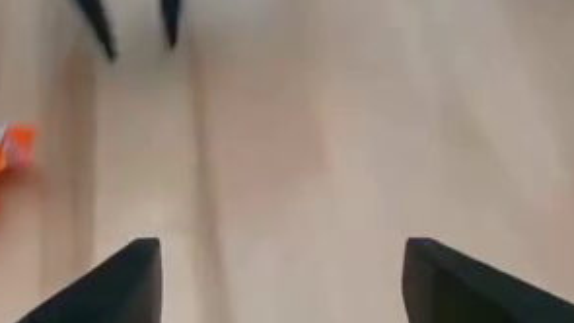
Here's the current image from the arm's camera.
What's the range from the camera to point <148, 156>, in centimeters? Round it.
26 cm
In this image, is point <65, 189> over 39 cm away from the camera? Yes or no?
no
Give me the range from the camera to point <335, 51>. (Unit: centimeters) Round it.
30 cm
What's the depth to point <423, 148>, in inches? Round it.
10 in
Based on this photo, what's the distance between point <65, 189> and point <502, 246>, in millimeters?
170 mm
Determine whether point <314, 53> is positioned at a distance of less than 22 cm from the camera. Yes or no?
no
